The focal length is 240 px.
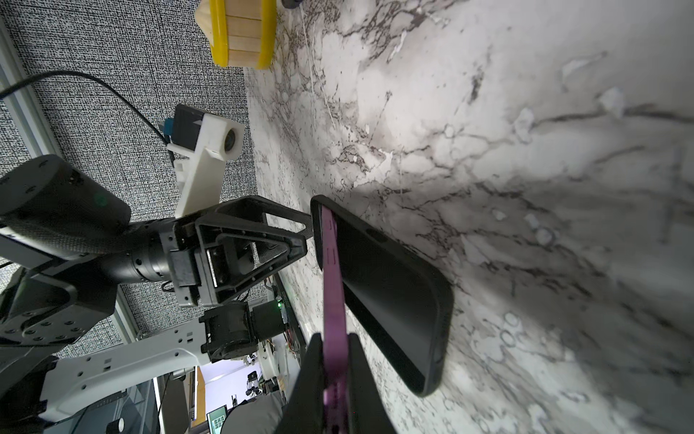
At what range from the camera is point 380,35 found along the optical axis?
12.5 cm

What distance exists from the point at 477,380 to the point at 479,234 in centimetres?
6.2

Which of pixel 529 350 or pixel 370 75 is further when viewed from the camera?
pixel 370 75

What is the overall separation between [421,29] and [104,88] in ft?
2.142

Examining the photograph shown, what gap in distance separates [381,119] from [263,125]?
340mm

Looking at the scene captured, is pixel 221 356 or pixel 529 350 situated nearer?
pixel 529 350

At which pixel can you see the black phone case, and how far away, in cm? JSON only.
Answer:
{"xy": [394, 300], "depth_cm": 13.8}

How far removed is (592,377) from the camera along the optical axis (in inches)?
2.72

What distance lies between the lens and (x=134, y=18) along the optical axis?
473 millimetres

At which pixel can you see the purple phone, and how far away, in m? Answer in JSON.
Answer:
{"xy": [333, 270], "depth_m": 0.110}

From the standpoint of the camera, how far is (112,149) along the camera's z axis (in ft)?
1.730

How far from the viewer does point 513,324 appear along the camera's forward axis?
87 mm

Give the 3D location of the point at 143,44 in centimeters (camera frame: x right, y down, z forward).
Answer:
(-39.3, -31.3, 49.2)

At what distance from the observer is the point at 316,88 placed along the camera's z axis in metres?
0.205

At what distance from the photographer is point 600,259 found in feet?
0.209

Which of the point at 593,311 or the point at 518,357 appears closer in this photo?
the point at 593,311

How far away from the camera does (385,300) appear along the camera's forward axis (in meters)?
0.146

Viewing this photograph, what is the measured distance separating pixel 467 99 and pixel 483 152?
0.020 m

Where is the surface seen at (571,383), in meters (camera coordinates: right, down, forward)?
(0.072, 0.050, 0.074)
